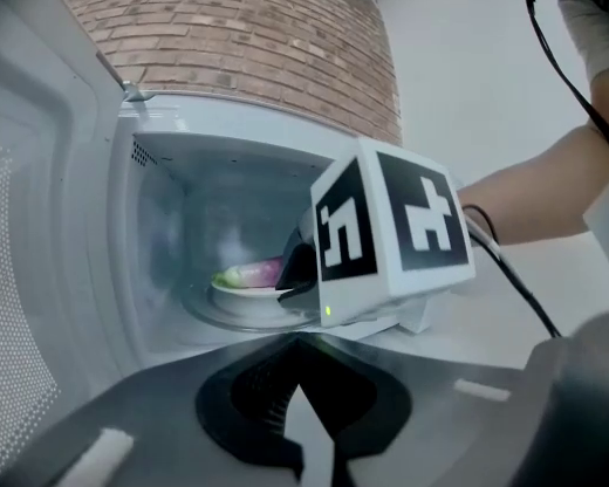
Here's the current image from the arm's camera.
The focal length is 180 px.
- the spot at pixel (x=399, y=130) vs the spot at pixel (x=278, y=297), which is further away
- The spot at pixel (x=399, y=130)
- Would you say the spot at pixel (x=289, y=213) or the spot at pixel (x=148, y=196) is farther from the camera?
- The spot at pixel (x=289, y=213)
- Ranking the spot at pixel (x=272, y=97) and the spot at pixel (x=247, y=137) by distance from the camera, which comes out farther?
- The spot at pixel (x=272, y=97)
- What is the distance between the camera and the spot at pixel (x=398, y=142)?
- 61.7 cm
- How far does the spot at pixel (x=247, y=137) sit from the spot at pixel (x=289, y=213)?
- 29.5 cm
